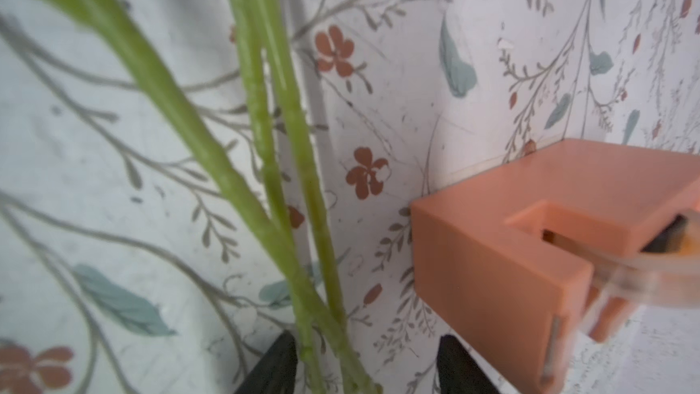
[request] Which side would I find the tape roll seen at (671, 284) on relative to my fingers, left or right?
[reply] Right.
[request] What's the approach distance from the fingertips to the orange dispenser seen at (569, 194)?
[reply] 2.4 cm.
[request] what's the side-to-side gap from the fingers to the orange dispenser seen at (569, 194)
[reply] Right by 7.1 cm.
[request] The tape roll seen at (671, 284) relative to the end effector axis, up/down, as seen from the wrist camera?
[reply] Up by 2.9 cm.
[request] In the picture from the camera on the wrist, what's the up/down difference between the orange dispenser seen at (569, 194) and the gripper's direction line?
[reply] Up by 4.6 cm.
